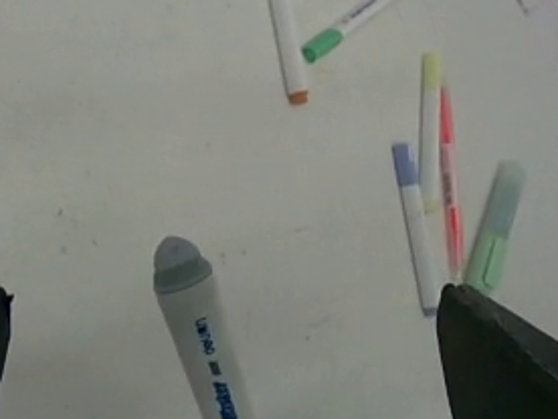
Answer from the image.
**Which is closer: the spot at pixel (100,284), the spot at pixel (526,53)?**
Going with the spot at pixel (100,284).

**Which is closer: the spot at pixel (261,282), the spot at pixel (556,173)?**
Going with the spot at pixel (261,282).

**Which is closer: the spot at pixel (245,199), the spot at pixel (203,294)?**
Going with the spot at pixel (203,294).

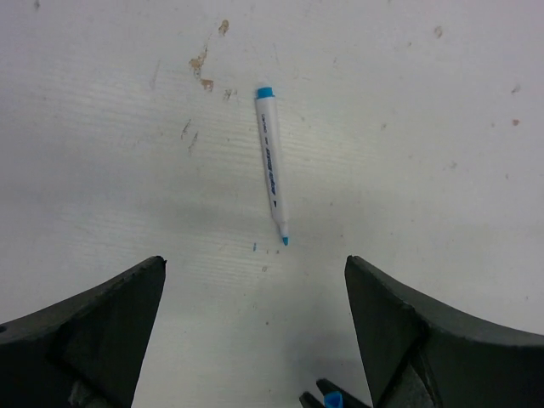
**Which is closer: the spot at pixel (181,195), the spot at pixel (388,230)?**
Going with the spot at pixel (181,195).

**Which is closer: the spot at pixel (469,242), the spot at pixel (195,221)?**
Going with the spot at pixel (195,221).

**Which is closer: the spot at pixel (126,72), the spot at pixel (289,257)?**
Going with the spot at pixel (126,72).

